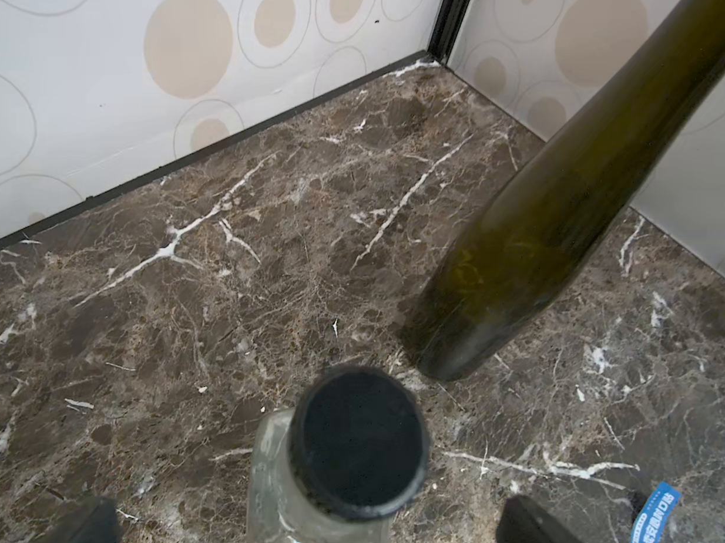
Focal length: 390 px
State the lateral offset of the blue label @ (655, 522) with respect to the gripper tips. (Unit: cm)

Right by 28.4 centimeters.

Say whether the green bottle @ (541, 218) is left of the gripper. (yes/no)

No.

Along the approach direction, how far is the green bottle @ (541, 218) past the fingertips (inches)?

5.6 inches.

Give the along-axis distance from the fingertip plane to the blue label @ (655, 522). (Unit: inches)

5.7 inches.

